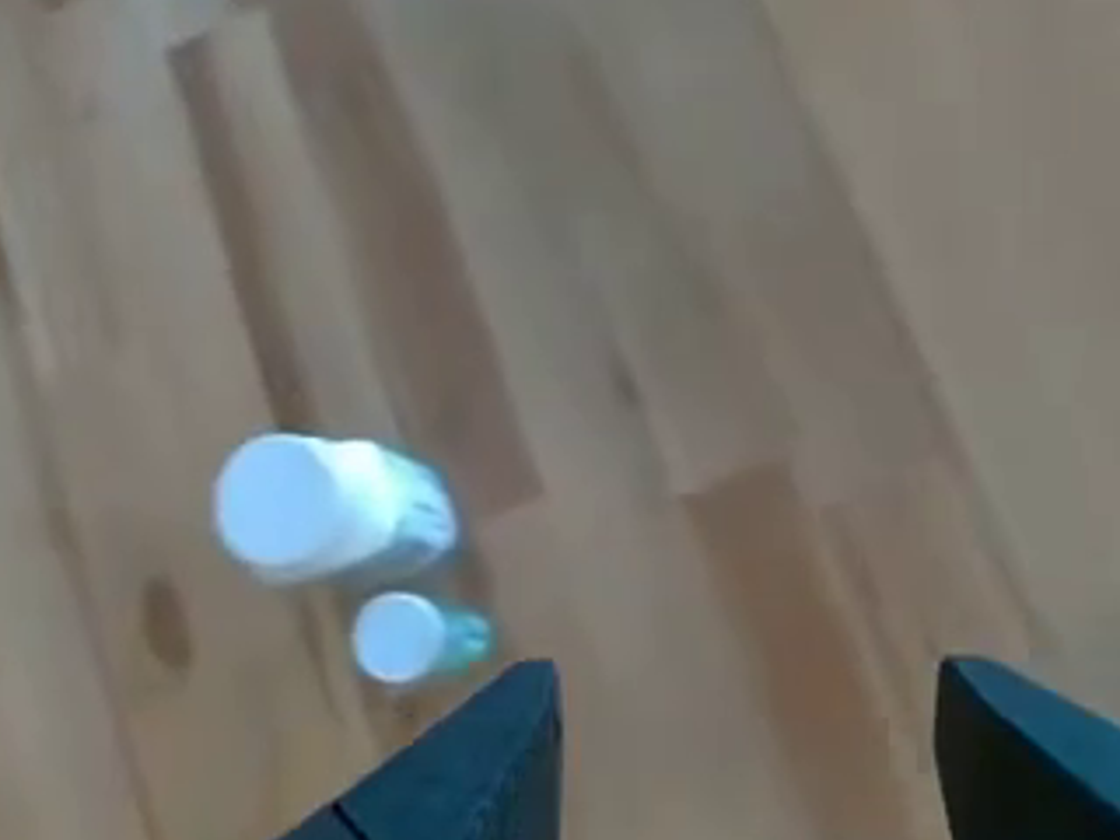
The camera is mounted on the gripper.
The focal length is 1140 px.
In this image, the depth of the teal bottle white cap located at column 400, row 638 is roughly 0.342 m.
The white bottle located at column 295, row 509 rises 0.083 m from the table.
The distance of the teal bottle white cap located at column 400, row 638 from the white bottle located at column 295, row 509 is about 0.049 m.
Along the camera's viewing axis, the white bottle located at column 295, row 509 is 0.328 m out.
